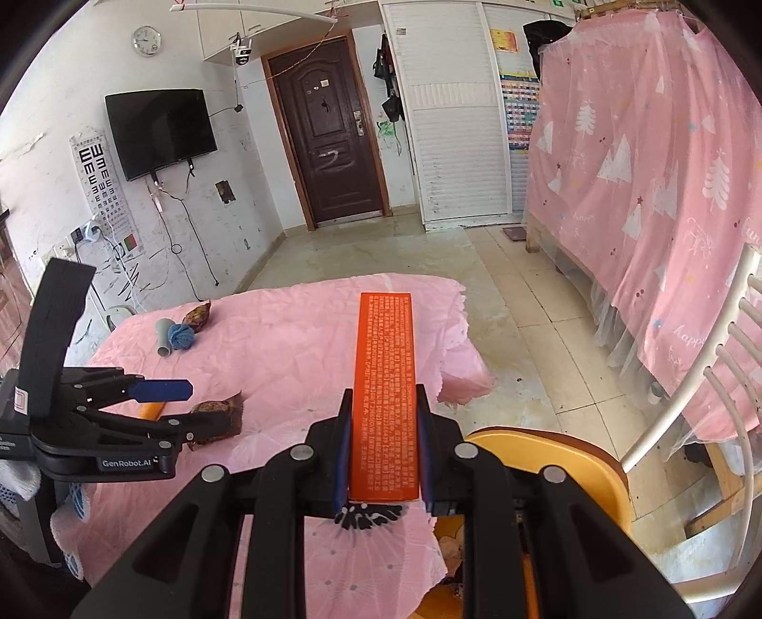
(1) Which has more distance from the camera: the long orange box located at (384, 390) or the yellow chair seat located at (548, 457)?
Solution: yellow chair seat
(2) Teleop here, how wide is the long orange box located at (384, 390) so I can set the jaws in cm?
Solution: 2.4
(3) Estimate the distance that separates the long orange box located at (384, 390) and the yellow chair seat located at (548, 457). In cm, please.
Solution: 25.6
